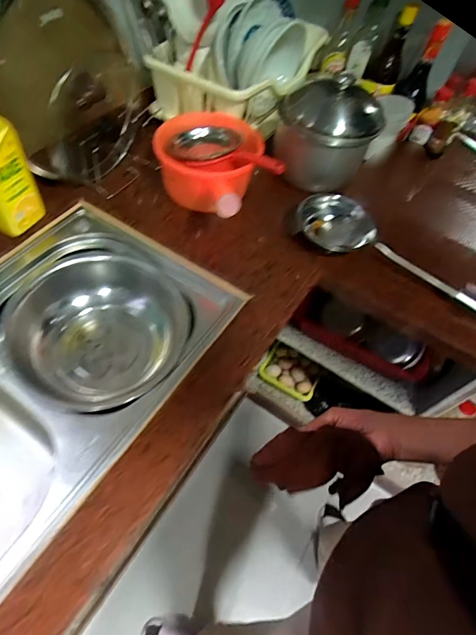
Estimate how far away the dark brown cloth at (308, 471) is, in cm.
43.3
